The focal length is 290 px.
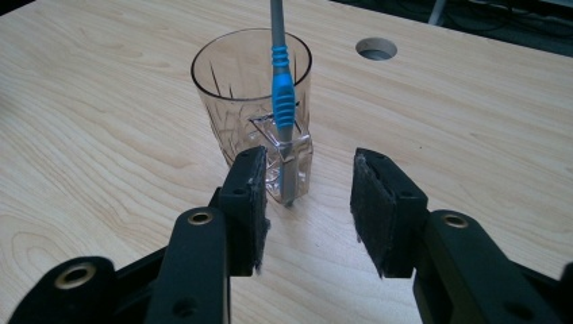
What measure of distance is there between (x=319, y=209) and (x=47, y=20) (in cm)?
51.2

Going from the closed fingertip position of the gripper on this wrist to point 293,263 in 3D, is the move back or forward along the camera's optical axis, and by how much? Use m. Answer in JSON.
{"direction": "forward", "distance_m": 0.096}

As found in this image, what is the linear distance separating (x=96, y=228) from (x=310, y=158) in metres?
0.183

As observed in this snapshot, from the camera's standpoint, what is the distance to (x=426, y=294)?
6.8 cm

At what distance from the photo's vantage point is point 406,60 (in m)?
0.344

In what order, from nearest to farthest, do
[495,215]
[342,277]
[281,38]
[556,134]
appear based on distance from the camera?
[281,38] < [342,277] < [495,215] < [556,134]

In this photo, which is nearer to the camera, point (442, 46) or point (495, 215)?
point (495, 215)

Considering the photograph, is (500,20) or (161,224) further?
(500,20)

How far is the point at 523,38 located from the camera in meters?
1.485

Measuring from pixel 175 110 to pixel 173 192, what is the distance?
0.104 meters

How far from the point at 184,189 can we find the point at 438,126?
0.242 metres

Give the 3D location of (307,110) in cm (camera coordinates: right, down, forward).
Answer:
(1.5, -3.6, 20.4)

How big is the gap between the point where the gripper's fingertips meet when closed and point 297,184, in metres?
0.087

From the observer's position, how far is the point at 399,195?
0.074 meters

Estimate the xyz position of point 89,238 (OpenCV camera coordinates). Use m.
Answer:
(-0.154, 0.060, 0.229)

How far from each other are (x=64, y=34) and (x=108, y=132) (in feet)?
0.796

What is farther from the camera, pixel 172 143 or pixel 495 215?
pixel 172 143

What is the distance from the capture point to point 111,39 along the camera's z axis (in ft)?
1.323

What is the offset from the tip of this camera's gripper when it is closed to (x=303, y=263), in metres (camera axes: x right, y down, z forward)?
(0.004, 0.066, 0.096)

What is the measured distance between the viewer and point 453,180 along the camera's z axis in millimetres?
244

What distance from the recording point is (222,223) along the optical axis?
6.9cm

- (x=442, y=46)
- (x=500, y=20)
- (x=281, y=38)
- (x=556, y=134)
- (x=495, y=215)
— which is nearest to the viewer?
(x=281, y=38)

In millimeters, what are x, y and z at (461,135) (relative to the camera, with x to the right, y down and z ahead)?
(164, -24, 272)

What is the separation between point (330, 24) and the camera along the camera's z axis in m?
0.398

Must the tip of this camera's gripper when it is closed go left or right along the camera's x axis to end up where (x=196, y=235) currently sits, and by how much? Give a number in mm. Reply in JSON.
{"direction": "left", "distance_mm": 29}

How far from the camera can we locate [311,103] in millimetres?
307

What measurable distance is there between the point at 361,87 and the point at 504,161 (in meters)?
0.150
